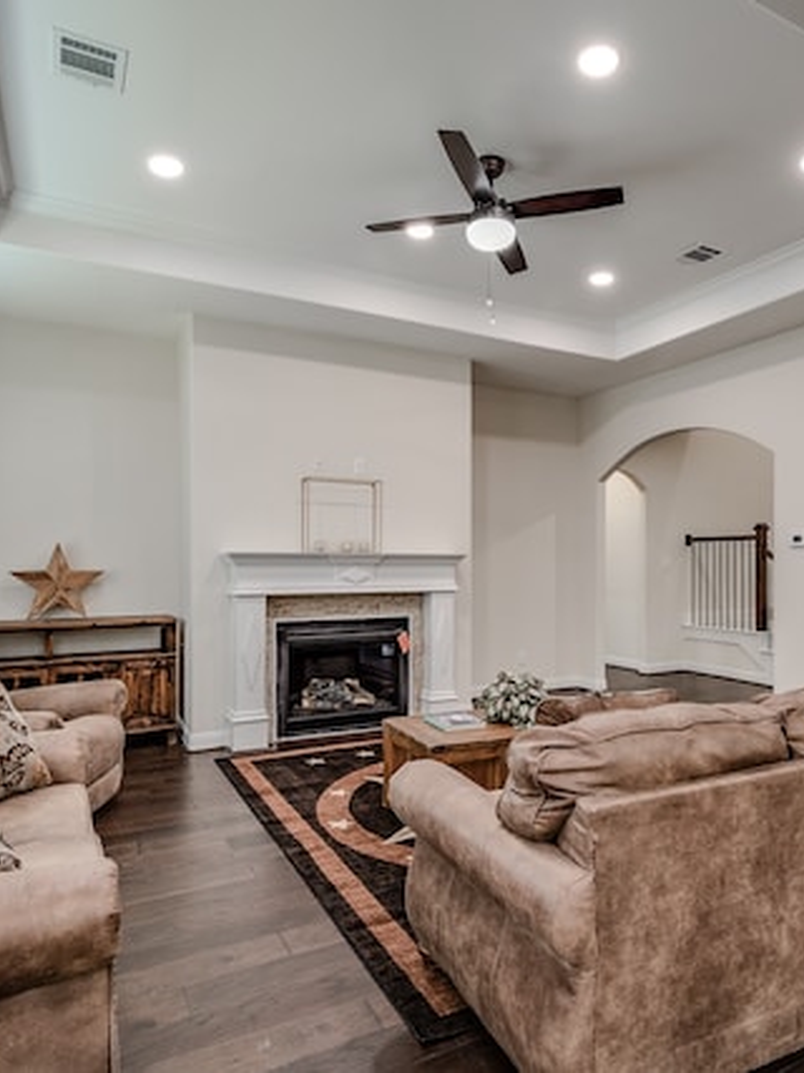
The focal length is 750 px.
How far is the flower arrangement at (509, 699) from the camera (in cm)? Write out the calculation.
Opposite edges: (472, 699), (544, 698)
Real size ≈ 36.4 cm
Size in the image = √((544 - 472)² + (699 - 698)²) = 72 px
Depth = focal length · real size / size in the image = 750 · 36.4 / 72 = 379.2 cm
